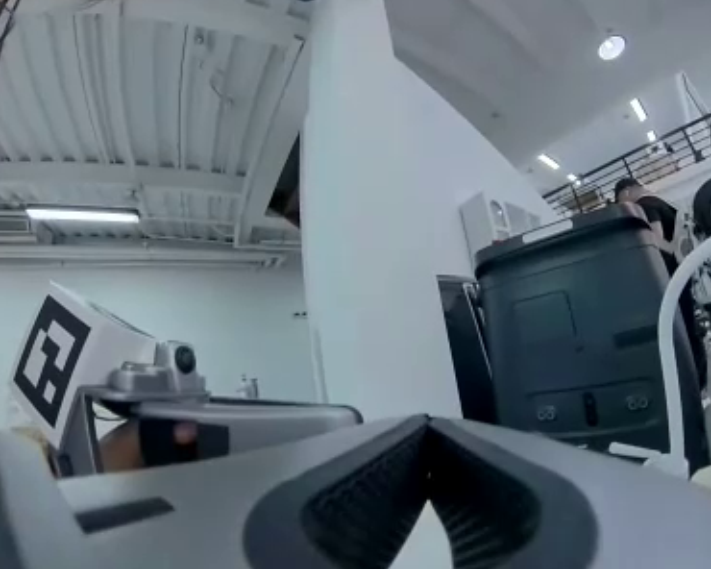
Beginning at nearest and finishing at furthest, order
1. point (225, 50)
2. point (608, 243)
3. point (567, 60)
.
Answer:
point (608, 243) → point (225, 50) → point (567, 60)

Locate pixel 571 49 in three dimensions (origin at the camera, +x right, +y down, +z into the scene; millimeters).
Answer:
(3144, -3842, 2962)

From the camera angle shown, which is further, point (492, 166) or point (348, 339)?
point (492, 166)

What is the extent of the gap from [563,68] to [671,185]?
8.851 ft

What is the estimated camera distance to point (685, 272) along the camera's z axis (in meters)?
0.154

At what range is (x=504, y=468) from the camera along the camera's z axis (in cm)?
6.4

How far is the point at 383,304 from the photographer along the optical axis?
609 mm

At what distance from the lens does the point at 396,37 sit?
3.388 meters

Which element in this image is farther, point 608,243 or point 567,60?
point 567,60

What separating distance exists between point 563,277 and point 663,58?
6.026 meters

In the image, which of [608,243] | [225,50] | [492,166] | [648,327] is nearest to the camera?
[648,327]

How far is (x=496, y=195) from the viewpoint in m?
2.268

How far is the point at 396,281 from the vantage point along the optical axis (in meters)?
0.638

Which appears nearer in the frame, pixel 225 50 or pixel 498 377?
pixel 498 377

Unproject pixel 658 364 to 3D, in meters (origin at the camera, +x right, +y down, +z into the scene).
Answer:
(0.649, 0.188, 0.405)

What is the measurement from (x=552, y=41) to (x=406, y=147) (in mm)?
4884

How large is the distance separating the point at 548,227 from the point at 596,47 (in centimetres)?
534.6

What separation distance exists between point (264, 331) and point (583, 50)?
6.425m

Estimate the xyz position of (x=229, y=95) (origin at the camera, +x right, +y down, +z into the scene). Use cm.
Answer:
(-91.6, -125.5, 179.5)

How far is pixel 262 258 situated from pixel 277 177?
1638mm

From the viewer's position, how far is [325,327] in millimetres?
709

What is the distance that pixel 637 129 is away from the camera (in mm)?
3375

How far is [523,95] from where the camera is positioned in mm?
3985
